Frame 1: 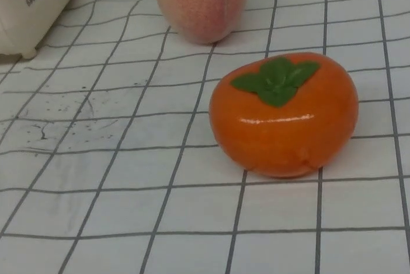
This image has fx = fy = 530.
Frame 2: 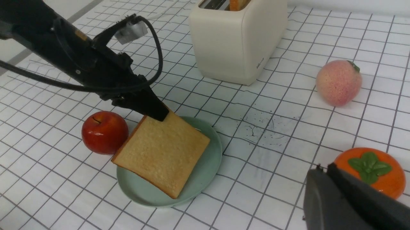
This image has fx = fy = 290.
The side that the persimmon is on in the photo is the right.
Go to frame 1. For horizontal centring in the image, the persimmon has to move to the left.
